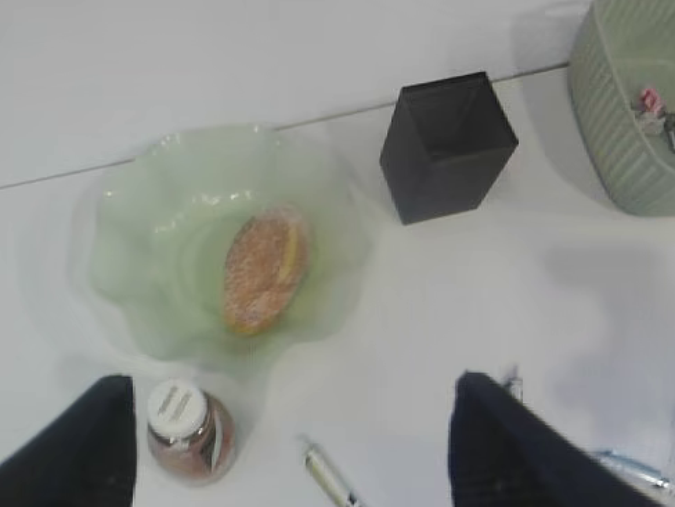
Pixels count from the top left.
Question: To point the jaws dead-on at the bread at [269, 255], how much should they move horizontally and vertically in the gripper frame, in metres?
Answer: Left by 0.013 m; down by 0.121 m.

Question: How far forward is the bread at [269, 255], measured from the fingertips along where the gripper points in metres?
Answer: 0.377 m.

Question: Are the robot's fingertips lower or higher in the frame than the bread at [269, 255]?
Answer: Lower.

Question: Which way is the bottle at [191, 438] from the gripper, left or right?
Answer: Left.

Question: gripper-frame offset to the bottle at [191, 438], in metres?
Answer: Left by 0.053 m; down by 0.168 m; forward by 0.219 m.

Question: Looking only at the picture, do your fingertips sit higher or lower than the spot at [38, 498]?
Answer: Higher.

